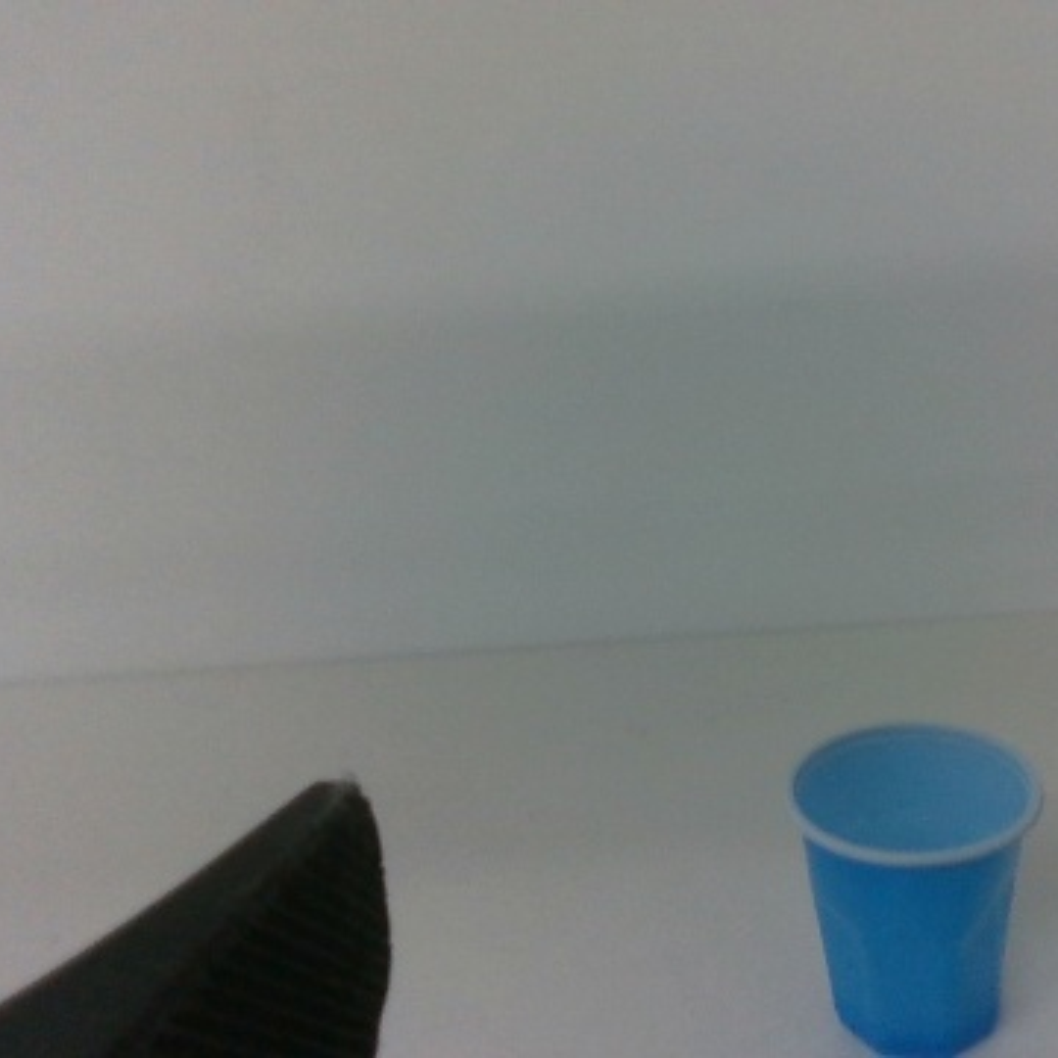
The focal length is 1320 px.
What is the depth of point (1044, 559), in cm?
65.6
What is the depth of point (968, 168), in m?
0.589
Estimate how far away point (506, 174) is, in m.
0.589
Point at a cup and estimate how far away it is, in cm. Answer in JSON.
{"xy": [915, 886], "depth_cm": 34.6}
